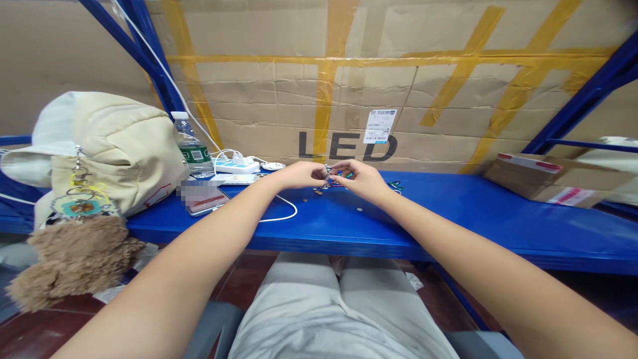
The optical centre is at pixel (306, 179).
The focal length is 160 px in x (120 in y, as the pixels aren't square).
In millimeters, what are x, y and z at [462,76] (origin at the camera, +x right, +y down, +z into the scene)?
(388, -340, 390)

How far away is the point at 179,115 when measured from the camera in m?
0.379

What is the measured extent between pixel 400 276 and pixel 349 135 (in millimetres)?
563

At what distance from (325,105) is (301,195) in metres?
0.359

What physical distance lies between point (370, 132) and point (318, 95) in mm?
218

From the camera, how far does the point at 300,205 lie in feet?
1.103

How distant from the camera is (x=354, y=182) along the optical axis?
29.0 cm

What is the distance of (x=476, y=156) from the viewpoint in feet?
1.744

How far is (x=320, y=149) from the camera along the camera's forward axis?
0.555 meters

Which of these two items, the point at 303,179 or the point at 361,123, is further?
the point at 361,123

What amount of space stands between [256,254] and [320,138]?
921 millimetres

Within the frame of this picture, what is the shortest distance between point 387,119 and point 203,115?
574 millimetres

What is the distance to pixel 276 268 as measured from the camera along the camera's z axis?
0.440m

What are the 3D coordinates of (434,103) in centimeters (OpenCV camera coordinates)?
(35.6, -28.3, 43.6)

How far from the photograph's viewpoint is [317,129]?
514mm

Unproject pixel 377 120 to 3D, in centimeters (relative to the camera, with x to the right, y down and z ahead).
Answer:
(21.7, -23.8, 47.9)

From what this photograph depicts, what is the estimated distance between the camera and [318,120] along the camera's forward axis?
1.623ft

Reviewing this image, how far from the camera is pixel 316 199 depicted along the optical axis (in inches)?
14.19

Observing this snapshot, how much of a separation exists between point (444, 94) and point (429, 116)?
0.224 ft
